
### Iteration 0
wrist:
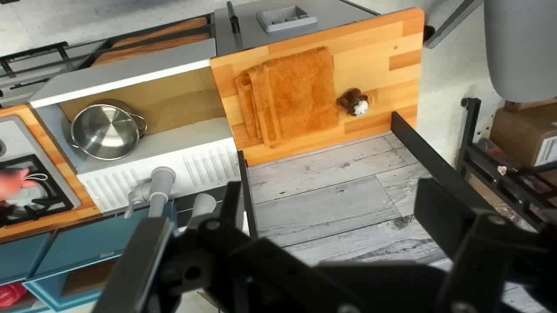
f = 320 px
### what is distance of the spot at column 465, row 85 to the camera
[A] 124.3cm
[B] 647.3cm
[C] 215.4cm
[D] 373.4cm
[A]


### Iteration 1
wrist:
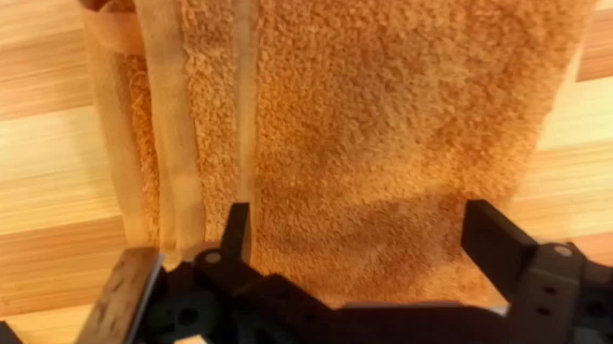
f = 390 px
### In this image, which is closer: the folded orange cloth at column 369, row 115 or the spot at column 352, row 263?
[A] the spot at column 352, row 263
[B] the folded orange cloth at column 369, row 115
[B]

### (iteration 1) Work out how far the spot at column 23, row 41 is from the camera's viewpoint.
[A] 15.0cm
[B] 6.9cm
[A]


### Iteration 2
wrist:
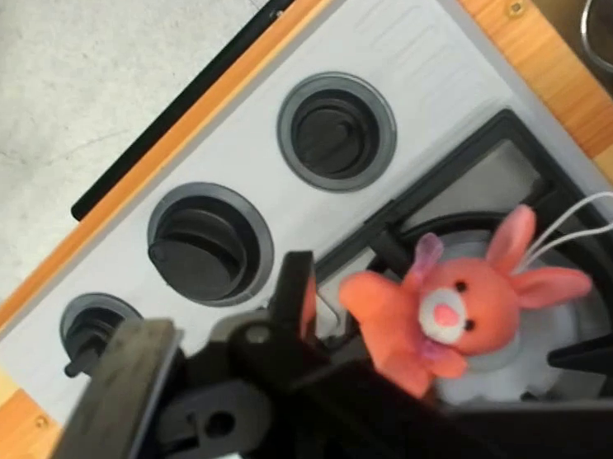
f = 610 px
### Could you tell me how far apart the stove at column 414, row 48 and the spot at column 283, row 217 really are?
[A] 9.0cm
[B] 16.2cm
[A]


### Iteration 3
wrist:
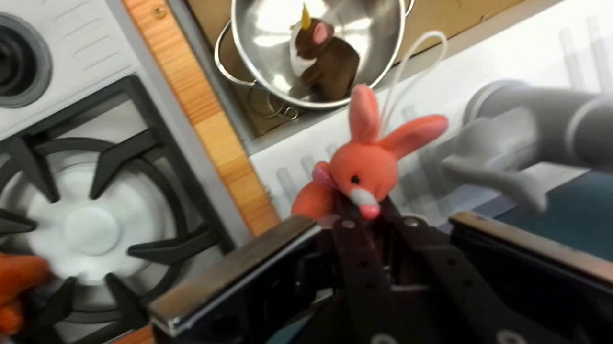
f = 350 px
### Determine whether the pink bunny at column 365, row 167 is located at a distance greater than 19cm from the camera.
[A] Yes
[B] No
[B]

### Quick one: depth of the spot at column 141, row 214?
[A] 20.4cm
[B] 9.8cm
[A]

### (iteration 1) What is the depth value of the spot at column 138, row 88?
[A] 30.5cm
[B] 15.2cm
[B]

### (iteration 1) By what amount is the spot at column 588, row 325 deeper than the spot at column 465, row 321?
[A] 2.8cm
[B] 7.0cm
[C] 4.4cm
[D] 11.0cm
[A]


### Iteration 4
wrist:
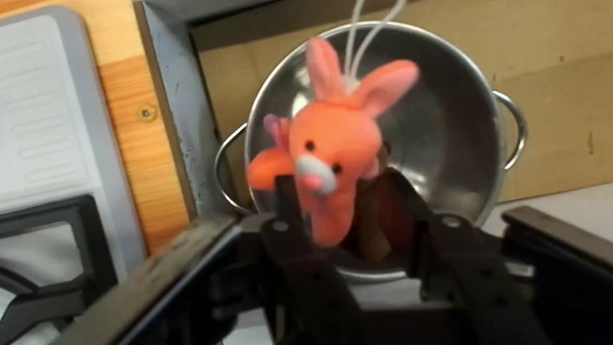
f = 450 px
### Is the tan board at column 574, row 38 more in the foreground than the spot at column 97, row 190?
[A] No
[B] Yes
[A]

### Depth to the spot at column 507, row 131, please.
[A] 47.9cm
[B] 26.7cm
[B]

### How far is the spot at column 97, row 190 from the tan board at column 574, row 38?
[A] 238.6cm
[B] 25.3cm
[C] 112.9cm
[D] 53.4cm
[B]

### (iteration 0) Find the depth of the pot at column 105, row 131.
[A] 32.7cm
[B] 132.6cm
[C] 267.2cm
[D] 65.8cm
[D]

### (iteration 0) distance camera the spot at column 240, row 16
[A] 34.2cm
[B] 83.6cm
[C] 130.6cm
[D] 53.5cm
[B]

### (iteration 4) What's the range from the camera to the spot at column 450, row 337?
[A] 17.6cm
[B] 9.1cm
[B]

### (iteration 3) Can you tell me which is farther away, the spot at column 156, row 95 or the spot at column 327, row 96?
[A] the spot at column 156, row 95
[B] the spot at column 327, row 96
[B]

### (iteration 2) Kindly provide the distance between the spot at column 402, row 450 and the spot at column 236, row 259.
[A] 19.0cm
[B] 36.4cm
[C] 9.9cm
[A]

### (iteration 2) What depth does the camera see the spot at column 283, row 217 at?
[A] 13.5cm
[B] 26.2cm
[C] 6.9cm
[B]

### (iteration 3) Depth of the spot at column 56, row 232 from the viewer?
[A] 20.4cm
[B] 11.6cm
[A]

